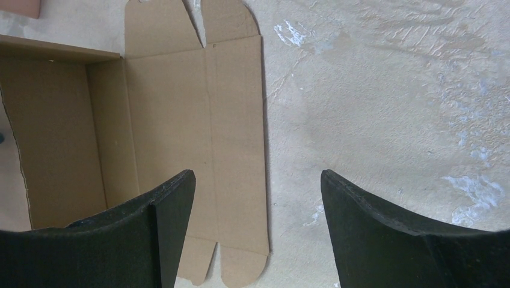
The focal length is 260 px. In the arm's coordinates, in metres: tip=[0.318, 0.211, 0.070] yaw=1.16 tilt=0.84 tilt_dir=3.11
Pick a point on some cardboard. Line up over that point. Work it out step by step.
Cardboard: pixel (122, 121)
Where the gripper would land: (286, 158)
Offset right in the picture ~ -0.170 m
Offset up in the picture ~ 0.027 m
Picture right, in the arm's axes = (cos(yaw), sin(yaw)) = (cos(1.16), sin(1.16)) = (0.399, 0.917)
Picture up, in the arm's axes = (-sin(yaw), cos(yaw)) = (-0.917, 0.399)
Move = offset right * picture right + offset up * picture up = -0.170 * (0.399, 0.917) + 0.027 * (-0.917, 0.399) = (-0.093, -0.145) m
Target = tip + move = (0.318, 0.211) + (-0.093, -0.145) = (0.225, 0.066) m
Length of the move = sqrt((-0.093)**2 + (-0.145)**2) = 0.172 m
Lined up to begin with (within 0.02 m)? 0.172 >= 0.02, so no
